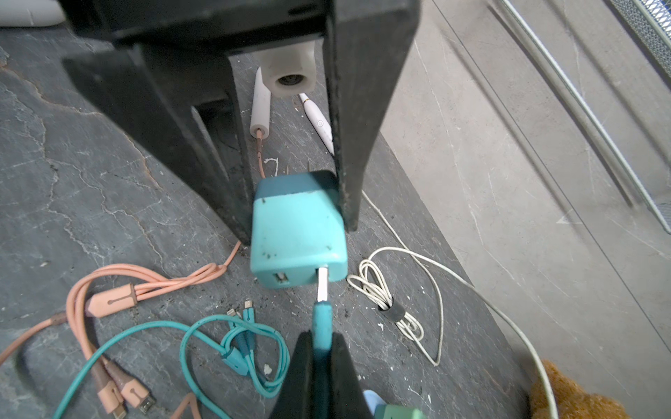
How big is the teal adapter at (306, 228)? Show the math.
True span ≈ 3.9 cm
Opposite edges: (252, 235), (343, 224)
Span in the image = √((343 − 252)² + (235 − 224)²) = 92 px
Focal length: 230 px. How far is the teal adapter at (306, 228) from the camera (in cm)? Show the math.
Depth = focal length × true span / span in the image = 230 × 3.9 / 92 = 9.8 cm
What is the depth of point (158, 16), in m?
0.049
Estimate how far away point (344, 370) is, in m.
0.072
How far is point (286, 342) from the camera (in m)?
0.227
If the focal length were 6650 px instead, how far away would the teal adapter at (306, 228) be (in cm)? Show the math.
Depth = focal length × true span / span in the image = 6650 × 3.9 / 92 = 281.9 cm
